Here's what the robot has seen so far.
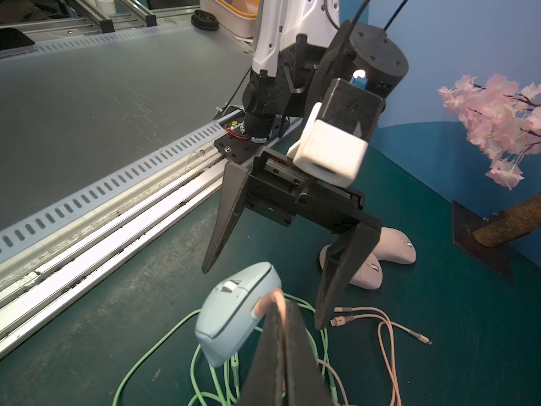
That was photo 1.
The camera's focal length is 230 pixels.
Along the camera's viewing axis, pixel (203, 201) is 41.4 centimetres out.
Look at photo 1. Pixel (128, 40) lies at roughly 60.2 centimetres from the camera.
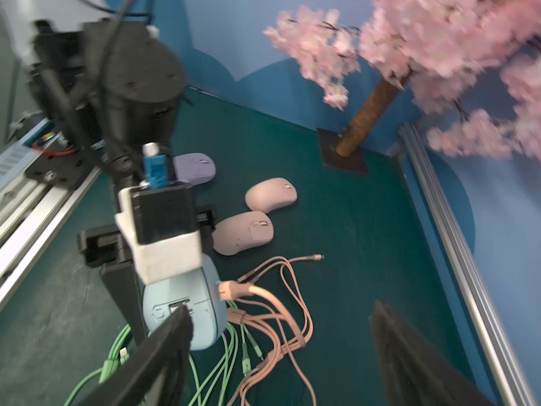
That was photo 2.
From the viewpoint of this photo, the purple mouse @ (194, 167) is 44.3 centimetres away.
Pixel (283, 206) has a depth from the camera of 49.4 centimetres.
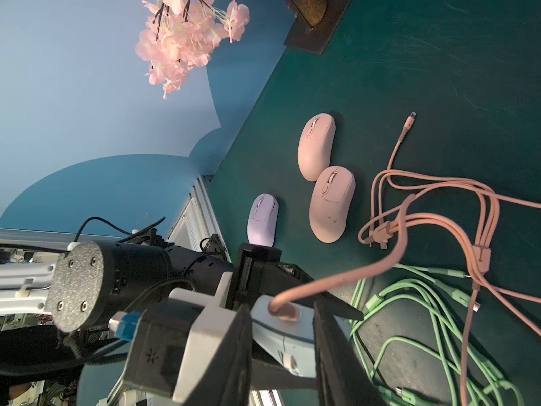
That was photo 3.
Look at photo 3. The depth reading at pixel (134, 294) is 16.7 centimetres.
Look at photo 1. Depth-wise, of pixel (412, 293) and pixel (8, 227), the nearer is pixel (8, 227).
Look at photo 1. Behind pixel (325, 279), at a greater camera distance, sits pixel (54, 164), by 18.5 centimetres.
